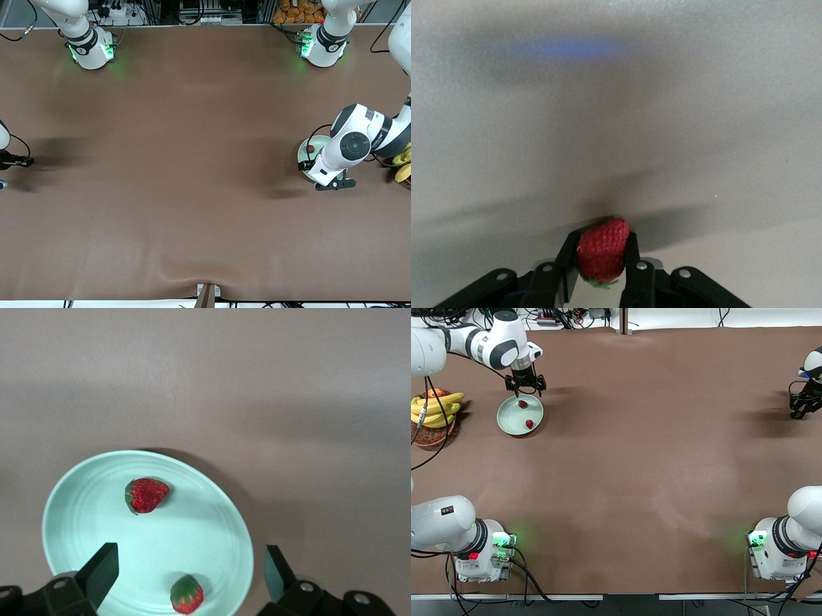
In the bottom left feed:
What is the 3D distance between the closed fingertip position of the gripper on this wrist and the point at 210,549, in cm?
7.7

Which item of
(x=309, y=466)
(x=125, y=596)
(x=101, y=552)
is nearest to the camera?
(x=101, y=552)

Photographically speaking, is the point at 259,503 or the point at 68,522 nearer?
the point at 259,503

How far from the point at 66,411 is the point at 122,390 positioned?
0.060 metres

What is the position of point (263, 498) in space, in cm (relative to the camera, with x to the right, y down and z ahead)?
(5.0, 3.1, 22.3)

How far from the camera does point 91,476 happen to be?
0.226 metres

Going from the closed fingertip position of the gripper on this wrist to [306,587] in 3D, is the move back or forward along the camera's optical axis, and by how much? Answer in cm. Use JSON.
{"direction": "back", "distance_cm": 6.0}

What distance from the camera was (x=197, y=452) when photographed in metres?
0.219

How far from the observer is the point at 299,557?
0.765 feet

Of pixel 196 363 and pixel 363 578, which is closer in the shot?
pixel 196 363

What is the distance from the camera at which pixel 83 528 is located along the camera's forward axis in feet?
0.821

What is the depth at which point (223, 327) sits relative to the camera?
0.189 metres

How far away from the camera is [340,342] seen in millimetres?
182

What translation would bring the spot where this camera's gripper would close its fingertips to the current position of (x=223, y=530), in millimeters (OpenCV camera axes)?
(25, -2, 66)

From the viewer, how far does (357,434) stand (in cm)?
19.8

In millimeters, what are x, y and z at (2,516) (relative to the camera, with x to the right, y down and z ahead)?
(-224, 56, 269)

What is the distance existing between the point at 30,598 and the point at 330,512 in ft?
0.707

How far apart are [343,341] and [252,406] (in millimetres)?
79

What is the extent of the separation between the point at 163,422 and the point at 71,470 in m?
0.089

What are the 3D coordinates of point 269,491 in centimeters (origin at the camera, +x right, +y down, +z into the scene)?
(5.5, 2.4, 22.0)

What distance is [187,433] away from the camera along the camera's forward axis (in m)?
0.216

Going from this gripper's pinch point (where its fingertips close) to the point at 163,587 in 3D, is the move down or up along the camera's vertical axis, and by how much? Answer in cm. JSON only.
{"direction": "down", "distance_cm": 6.5}

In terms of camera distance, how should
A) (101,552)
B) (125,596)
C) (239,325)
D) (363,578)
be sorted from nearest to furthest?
(101,552) → (239,325) → (363,578) → (125,596)

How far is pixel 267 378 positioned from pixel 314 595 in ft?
0.507

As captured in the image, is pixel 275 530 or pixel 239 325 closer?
pixel 239 325

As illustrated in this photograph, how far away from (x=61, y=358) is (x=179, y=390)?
10.7 centimetres

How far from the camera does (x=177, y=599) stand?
0.771ft
